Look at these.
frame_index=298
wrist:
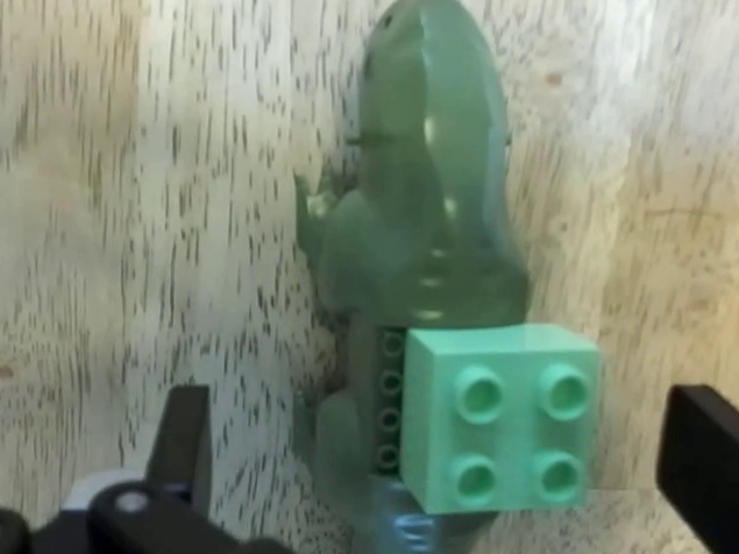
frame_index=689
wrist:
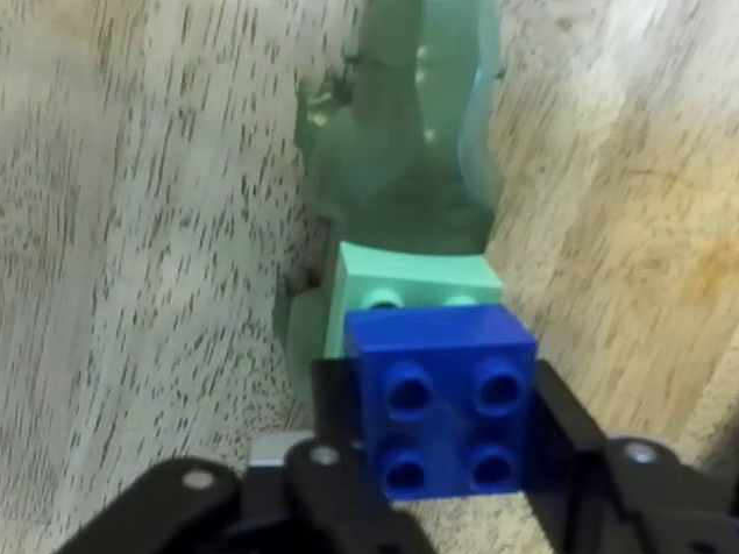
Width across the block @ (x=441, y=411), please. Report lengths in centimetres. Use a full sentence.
The span of the block @ (x=441, y=411) from edge to edge is 3.0 cm.
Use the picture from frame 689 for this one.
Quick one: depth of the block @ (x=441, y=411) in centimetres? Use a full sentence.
The depth of the block @ (x=441, y=411) is 14.9 cm.
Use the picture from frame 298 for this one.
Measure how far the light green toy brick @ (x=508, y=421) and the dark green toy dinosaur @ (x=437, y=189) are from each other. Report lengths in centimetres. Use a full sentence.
The straight-line distance between the light green toy brick @ (x=508, y=421) and the dark green toy dinosaur @ (x=437, y=189) is 4.7 cm.
